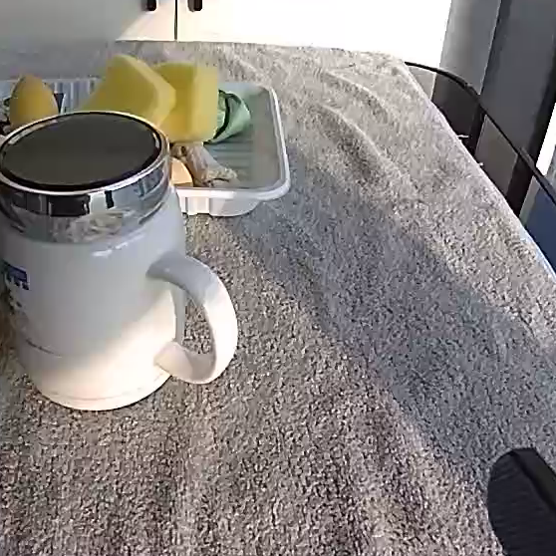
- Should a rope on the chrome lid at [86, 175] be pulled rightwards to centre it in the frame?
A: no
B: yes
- B
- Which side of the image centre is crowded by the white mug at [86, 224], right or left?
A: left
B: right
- A
